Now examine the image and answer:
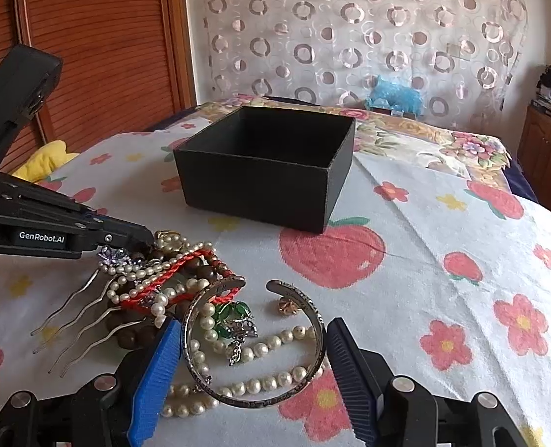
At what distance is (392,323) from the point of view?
16.6 cm

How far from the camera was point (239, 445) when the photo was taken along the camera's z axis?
11.2 centimetres

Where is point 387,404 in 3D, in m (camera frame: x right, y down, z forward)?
(0.032, 0.049, 0.068)

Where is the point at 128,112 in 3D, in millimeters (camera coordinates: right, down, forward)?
(-571, -455, 1049)

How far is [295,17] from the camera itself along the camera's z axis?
1700 millimetres

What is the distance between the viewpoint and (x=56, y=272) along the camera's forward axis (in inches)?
7.95

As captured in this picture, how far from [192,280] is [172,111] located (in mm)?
1348

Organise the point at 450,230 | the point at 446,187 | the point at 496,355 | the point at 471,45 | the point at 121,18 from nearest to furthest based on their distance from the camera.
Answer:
the point at 496,355 < the point at 450,230 < the point at 446,187 < the point at 121,18 < the point at 471,45

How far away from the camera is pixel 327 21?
165.7 centimetres

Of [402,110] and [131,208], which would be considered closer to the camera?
[131,208]

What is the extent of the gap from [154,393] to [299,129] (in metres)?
0.282

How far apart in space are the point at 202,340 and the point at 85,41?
1.088 meters

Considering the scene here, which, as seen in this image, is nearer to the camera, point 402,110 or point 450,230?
point 450,230

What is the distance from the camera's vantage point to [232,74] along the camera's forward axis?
209.0cm

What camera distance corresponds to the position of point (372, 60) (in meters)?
1.735

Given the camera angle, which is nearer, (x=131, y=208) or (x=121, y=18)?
(x=131, y=208)

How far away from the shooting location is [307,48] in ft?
5.944

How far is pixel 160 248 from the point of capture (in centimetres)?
20.2

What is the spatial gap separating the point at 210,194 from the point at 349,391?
7.77 inches

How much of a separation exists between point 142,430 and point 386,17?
2.150 meters

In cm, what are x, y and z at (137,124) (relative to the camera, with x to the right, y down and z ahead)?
(-55.7, -42.1, 111.2)

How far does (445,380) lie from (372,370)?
0.093 meters

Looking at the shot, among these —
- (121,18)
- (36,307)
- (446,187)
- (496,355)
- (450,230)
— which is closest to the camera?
(496,355)
